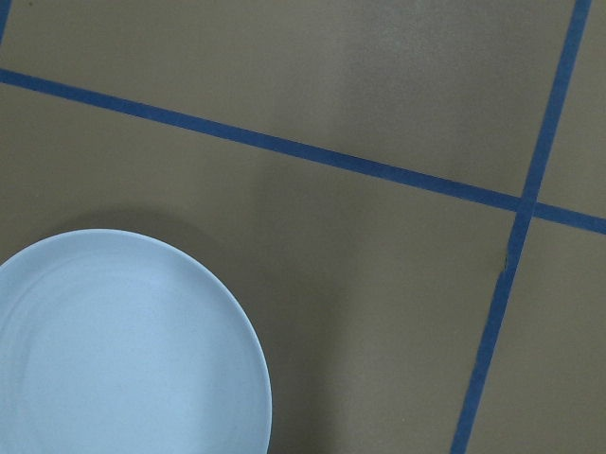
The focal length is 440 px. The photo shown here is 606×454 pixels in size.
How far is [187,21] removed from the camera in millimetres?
308

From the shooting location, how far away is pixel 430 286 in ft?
0.96

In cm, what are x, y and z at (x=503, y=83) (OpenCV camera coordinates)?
(13.1, -9.3, 28.8)

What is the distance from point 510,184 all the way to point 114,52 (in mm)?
289

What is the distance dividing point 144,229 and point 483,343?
0.24 metres

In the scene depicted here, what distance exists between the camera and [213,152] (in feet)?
1.00

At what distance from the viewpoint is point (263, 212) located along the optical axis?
303 mm

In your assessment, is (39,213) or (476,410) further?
(39,213)

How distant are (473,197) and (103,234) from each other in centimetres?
24.5

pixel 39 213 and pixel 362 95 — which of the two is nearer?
pixel 362 95

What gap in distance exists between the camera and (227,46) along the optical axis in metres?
0.30

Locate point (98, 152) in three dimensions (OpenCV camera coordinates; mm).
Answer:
(-148, -52, 313)

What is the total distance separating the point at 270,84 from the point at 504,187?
6.75 inches

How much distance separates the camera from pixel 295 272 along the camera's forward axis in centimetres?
30.1

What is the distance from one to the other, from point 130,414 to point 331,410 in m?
0.14

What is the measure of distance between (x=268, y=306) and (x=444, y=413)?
0.449 ft

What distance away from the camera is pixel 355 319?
0.972 ft

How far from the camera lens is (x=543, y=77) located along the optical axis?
28.5 cm

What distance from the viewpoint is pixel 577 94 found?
28.3 centimetres

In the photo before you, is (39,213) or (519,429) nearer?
(519,429)

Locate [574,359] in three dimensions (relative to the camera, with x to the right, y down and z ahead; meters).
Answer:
(0.175, 0.087, 0.284)
